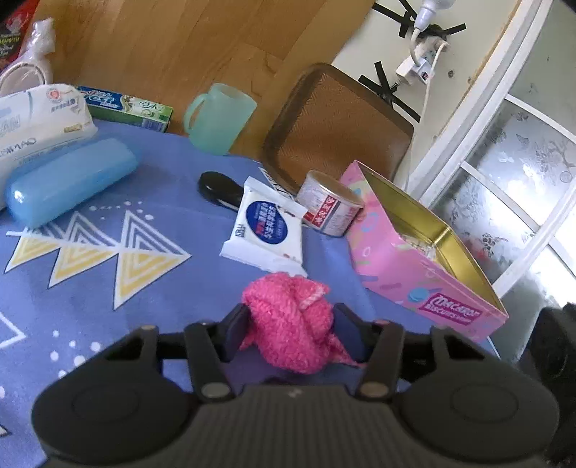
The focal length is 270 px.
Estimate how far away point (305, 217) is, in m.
0.338
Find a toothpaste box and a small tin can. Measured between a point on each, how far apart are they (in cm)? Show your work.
Toothpaste box: at (126, 107), depth ≈ 30.8 cm
Small tin can: at (329, 203), depth ≈ 32.1 cm
Gap across the image ≈ 33.9 cm
Depth gap = 32.1 - 30.8 = 1.3 cm
Total distance = √(gap across the image² + depth gap²) = √(33.9² + 1.3²) = 33.9 cm
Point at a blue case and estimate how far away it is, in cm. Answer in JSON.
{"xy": [68, 181], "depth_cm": 13.8}
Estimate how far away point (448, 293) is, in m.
0.290
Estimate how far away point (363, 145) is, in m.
0.556
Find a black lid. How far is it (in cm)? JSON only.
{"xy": [217, 188], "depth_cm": 26.6}
